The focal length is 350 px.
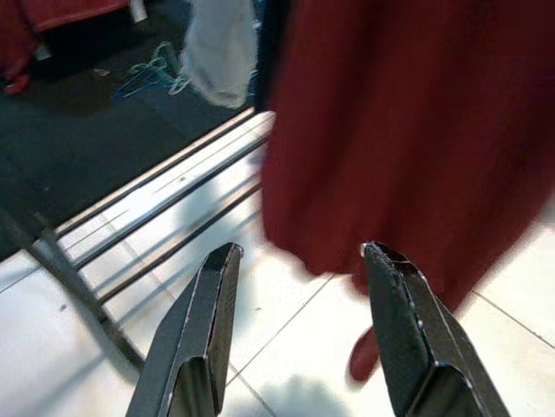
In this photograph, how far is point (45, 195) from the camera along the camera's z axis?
0.960m

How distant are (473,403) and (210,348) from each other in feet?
0.162

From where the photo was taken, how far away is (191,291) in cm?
8.2

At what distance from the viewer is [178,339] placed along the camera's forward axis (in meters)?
0.070

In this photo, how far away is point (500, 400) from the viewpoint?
62mm

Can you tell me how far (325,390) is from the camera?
72.5 centimetres

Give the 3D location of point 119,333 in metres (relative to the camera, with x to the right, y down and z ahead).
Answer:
(-0.340, 0.267, 0.732)

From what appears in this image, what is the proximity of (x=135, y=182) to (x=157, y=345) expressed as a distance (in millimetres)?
1035

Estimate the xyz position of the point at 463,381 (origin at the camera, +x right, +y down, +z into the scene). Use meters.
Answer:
(0.033, 0.032, 0.062)

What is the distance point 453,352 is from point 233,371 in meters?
0.758

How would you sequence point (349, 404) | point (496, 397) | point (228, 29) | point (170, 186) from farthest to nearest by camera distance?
1. point (170, 186)
2. point (349, 404)
3. point (228, 29)
4. point (496, 397)

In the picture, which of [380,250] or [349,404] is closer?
[380,250]

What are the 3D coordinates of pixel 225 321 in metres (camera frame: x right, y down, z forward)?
(-0.013, 0.028, 0.084)

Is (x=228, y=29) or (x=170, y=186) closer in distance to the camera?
(x=228, y=29)

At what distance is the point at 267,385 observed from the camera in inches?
28.67

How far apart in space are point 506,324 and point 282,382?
0.550m

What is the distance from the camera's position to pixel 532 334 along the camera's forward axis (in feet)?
2.669

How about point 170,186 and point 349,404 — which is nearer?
point 349,404

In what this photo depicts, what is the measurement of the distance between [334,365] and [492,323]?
401 millimetres

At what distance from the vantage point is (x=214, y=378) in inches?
2.88

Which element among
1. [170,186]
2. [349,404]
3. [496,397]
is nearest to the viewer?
[496,397]

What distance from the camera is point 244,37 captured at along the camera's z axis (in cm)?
49.4

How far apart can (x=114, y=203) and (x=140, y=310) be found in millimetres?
333
